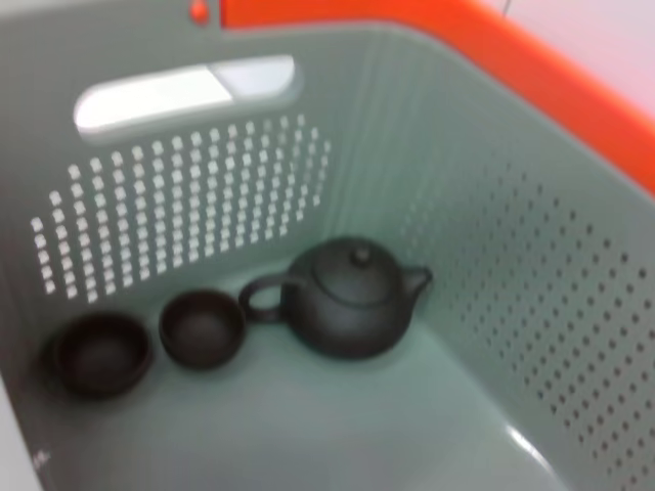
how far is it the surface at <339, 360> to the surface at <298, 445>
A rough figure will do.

~6cm.

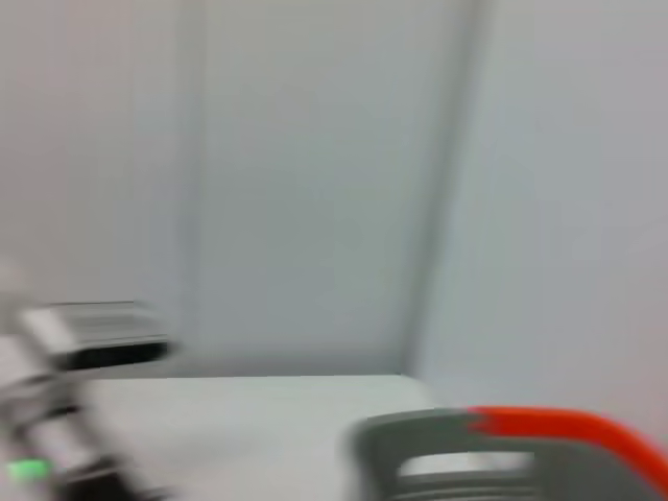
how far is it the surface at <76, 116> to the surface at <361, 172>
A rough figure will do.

~33cm.

